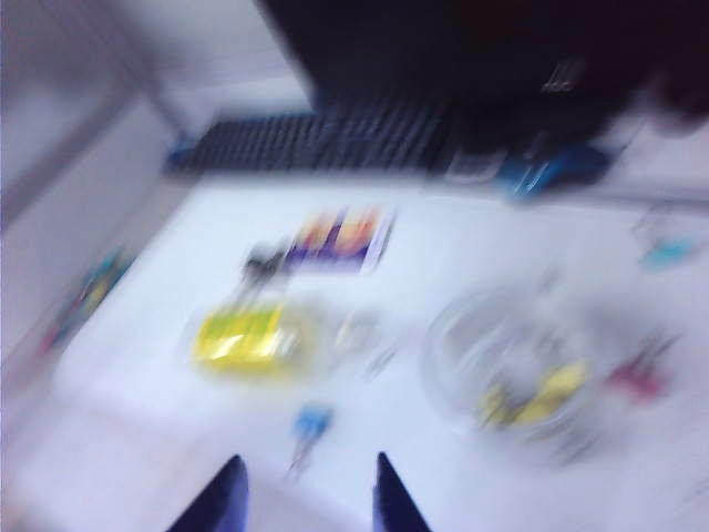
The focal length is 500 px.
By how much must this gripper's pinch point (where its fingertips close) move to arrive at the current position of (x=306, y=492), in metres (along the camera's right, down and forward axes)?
(-0.030, 0.127, 0.267)

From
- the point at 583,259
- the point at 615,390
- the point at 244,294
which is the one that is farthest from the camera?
the point at 244,294

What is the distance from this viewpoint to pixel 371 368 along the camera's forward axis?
40.2cm

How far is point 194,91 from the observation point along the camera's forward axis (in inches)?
33.37

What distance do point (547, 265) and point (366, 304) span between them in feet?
0.507

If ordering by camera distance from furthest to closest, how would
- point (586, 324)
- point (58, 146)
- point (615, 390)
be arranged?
point (58, 146), point (586, 324), point (615, 390)

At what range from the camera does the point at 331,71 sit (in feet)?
1.697

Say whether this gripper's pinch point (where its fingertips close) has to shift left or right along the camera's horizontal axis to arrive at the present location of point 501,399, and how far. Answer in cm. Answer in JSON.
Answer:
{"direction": "right", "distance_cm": 10.4}

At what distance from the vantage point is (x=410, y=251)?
46.6 centimetres

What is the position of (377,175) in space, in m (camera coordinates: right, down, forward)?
(0.018, -0.099, 0.559)

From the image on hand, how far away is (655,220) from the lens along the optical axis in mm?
379

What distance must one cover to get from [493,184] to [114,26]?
670 millimetres

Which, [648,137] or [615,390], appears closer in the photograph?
[615,390]

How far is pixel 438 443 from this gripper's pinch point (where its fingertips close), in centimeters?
26.8

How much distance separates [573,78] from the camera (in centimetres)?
39.2

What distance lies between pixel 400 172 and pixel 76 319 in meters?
0.524

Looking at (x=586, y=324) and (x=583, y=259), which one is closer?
(x=586, y=324)

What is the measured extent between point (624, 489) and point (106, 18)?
88.8 cm

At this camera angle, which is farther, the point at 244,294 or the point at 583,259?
the point at 244,294

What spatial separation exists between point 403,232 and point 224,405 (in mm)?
228

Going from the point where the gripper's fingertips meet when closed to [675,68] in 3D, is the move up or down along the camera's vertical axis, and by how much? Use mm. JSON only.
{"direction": "up", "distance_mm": 172}

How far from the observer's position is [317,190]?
1.946ft

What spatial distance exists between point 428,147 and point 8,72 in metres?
0.628

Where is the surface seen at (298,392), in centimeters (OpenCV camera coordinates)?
(-5.2, 10.7, 41.9)

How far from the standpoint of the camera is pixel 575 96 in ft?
1.475

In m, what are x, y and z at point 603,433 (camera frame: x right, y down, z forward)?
(0.145, 0.101, 0.302)

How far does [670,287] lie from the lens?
0.341 metres
